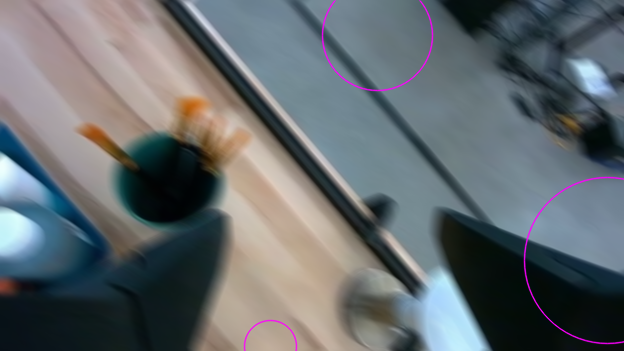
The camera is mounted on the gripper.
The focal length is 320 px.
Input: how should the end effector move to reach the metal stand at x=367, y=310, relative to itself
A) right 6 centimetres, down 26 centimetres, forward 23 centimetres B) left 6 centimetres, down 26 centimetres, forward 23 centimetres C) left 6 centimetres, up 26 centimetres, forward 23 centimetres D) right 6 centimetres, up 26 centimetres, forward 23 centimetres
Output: A
